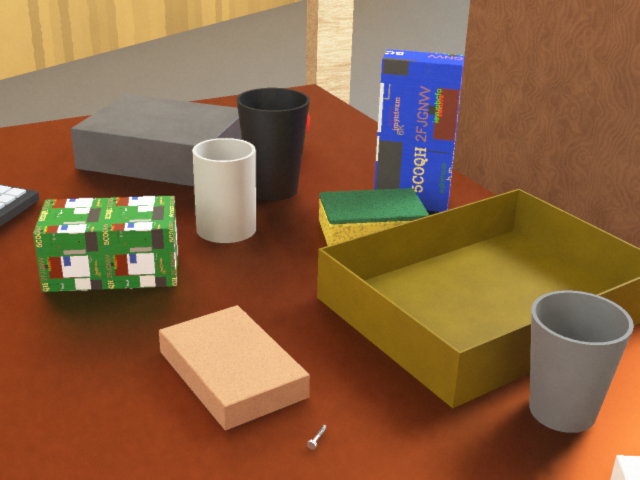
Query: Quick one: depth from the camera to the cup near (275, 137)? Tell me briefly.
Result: About 0.950 metres.
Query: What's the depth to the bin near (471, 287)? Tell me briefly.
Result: 0.828 metres from the camera.
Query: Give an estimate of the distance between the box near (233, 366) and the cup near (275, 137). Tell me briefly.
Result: Around 0.352 metres, point to point.
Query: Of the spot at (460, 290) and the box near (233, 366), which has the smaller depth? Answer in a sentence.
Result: The box near (233, 366) is closer.
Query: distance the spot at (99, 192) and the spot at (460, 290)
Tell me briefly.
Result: ~0.448 metres
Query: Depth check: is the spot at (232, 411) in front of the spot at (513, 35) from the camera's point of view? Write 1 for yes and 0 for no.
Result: 1
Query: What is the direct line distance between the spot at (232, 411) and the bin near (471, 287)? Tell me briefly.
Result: Around 0.299 metres.
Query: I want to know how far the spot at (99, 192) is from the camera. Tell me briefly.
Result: Estimated at 1.004 metres.
